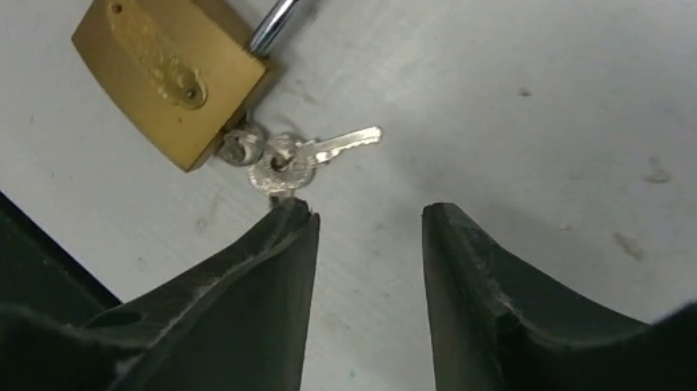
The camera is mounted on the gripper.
<question>Is the key at x=282, y=172 less than 4 centimeters from where the fingers end? Answer yes or no.</question>
<answer>No.</answer>
<question>Report the depth value at the padlock at x=172, y=52. (in centimetres) No need to be exact.</question>
<answer>About 19 centimeters.</answer>
